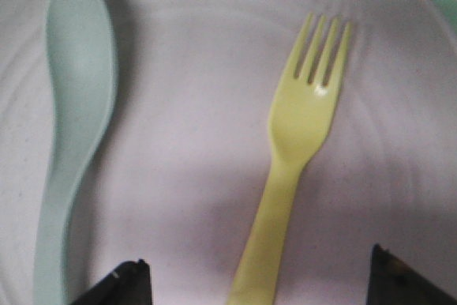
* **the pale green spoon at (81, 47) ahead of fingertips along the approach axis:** 8 cm.
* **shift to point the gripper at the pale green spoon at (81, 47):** Left by 8 cm, up by 7 cm.
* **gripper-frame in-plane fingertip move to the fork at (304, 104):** Right by 2 cm, up by 4 cm.
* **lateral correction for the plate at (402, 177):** Right.
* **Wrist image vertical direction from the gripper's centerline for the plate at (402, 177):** Up.
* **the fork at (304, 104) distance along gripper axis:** 6 cm.
